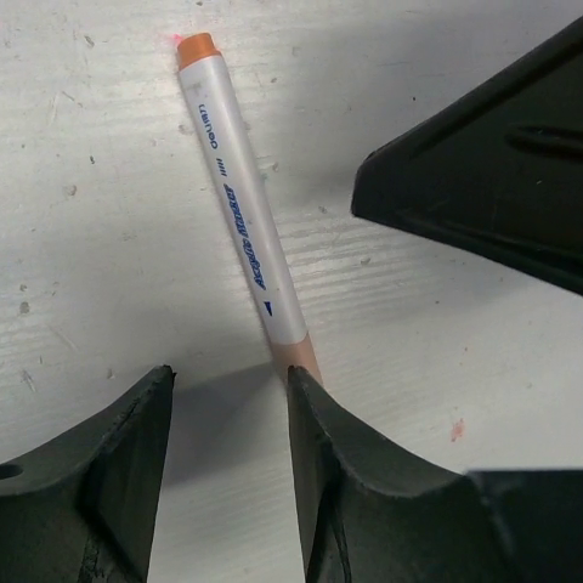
> How long does the white pen located at [241, 194] measure from end to end?
A) 9.6cm B) 18.7cm
A
> Let me check the distance from the small orange plug located at [198, 49] to the white pen located at [241, 194].
A) 6.2cm B) 4.1cm C) 1.8cm D) 2.7cm
B
> Which of the pale orange cap located at [296, 355] and the small orange plug located at [198, 49] is at the greater distance from the camera?
A) the pale orange cap B) the small orange plug
A
> Any idea how wide the white pen located at [241, 194] is?
A) 3.0cm B) 1.4cm
B
